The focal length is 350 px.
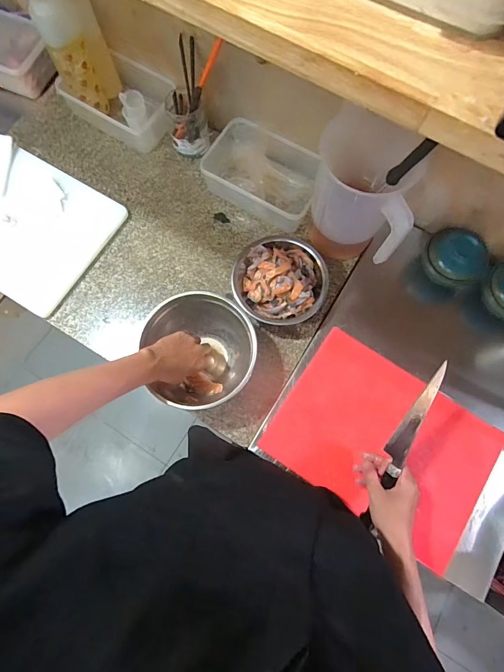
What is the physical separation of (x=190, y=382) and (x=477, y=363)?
0.646 meters

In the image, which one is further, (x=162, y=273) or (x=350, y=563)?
(x=162, y=273)

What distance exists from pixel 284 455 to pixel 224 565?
0.367 m

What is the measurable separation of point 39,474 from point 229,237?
0.600 m

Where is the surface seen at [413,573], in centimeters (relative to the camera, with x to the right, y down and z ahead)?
(22.1, 32.4, 48.0)

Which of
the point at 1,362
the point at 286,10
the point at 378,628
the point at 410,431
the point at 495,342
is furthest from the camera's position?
the point at 1,362

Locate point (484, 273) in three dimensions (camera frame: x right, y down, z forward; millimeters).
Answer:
(485, -130, 733)

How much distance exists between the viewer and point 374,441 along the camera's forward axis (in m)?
0.654

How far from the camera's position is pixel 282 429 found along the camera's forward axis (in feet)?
2.224

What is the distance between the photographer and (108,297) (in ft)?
2.529

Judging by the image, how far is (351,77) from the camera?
0.215 meters

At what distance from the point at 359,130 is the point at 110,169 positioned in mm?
582

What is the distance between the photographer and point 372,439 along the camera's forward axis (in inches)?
25.86

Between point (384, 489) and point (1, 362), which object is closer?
point (384, 489)

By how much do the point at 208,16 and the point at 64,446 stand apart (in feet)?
5.293

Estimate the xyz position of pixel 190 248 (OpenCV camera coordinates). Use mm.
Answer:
(-140, -199, 795)

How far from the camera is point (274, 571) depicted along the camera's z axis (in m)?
0.331

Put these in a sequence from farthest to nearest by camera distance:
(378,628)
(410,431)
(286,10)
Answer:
(410,431), (378,628), (286,10)

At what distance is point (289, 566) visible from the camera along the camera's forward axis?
1.131 feet

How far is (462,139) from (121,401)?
1682 mm

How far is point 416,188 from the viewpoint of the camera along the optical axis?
721mm

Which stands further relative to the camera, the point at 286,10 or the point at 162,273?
the point at 162,273

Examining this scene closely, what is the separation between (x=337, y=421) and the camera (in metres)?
0.673
